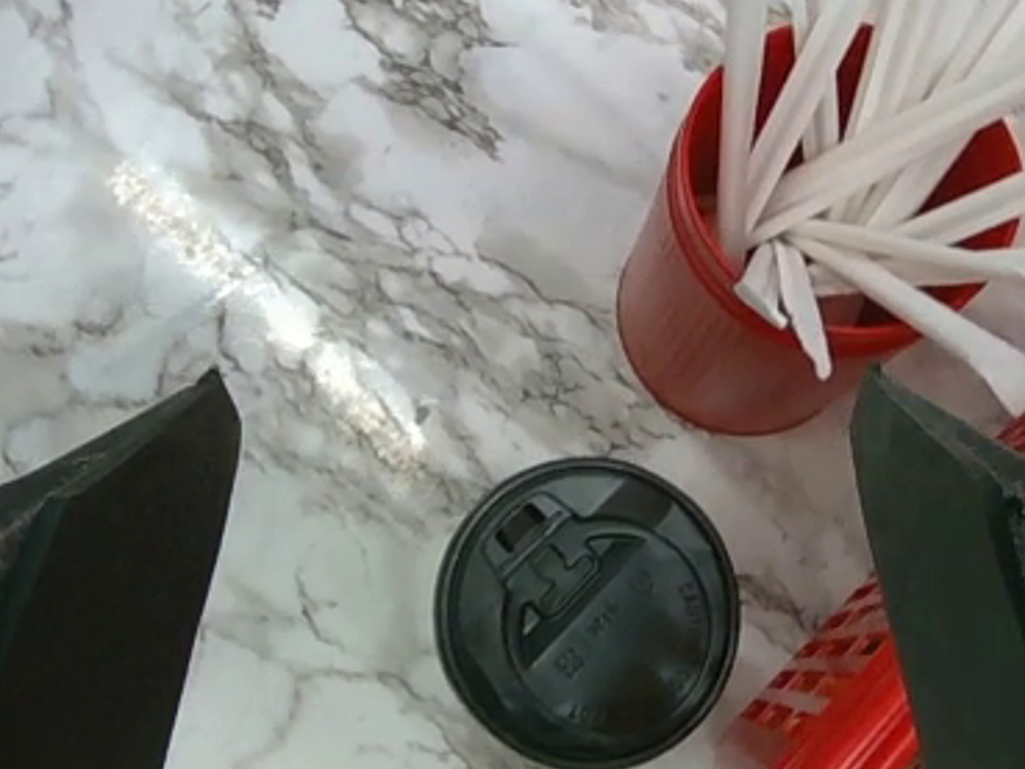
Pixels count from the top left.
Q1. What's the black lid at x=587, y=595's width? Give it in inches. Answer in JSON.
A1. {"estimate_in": 3.5}

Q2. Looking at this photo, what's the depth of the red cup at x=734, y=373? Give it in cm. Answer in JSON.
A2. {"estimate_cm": 37.2}

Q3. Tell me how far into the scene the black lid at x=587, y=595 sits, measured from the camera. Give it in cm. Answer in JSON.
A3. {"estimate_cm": 31.5}

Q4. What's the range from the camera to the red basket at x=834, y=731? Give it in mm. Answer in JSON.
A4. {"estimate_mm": 199}

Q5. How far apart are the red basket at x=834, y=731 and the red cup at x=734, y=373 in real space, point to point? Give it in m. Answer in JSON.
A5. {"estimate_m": 0.180}

